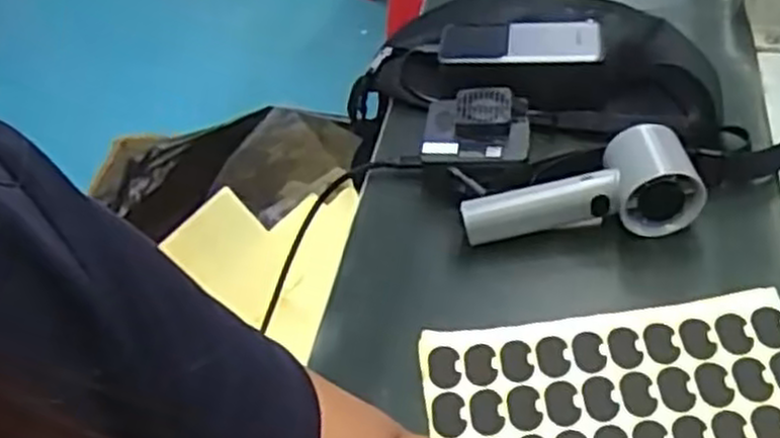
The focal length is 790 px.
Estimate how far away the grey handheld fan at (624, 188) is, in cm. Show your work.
Edges: (469, 244), (685, 149)
Real size ≈ 16.2 cm
Size in pixels = √((685 - 469)² + (244 - 149)²) = 236 px
Distance from the camera = focal length · real size / size in pixels = 790 · 16.2 / 236 = 54.2 cm
